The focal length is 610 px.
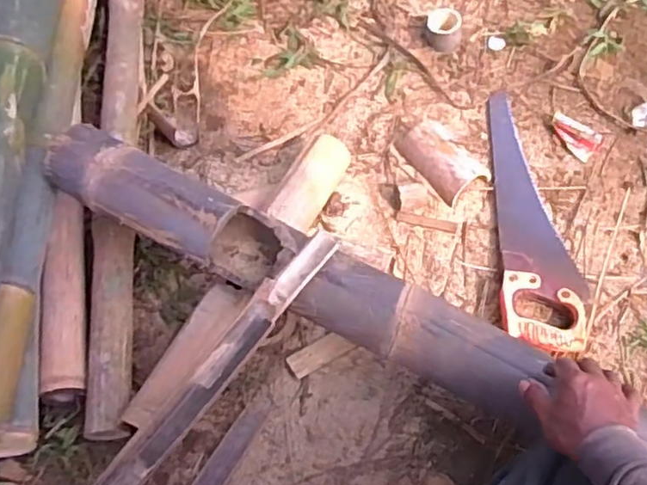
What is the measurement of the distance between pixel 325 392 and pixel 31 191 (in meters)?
0.452

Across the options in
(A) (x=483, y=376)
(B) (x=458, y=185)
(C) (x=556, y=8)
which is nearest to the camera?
(A) (x=483, y=376)

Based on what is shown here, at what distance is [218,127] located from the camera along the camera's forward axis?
110.1 cm

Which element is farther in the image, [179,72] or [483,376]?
[179,72]

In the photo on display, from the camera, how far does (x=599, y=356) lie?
785mm

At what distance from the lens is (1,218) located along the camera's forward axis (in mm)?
759

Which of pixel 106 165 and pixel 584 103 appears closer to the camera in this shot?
pixel 106 165

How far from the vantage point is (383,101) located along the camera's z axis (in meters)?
1.061

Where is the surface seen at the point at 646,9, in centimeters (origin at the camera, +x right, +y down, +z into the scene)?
(59.4, -42.5, 107.0)

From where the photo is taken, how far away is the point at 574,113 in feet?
3.227

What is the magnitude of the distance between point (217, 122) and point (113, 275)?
353 millimetres

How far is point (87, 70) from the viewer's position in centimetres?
112.4

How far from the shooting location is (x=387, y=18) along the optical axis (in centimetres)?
114.9

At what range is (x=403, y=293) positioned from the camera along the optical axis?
72.1 centimetres

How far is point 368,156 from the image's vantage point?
1001 mm

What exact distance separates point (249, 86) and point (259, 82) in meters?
0.020

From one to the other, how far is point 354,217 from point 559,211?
1.047 ft

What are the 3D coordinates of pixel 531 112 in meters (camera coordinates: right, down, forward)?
(0.353, -0.217, 0.998)

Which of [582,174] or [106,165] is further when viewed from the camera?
[582,174]

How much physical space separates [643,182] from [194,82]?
78.5cm

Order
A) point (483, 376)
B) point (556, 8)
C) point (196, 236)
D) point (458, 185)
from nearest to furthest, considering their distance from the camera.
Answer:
point (483, 376), point (196, 236), point (458, 185), point (556, 8)

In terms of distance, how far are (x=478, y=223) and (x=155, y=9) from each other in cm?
74.0

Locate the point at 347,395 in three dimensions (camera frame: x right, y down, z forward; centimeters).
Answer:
(3.6, 20.9, 80.8)
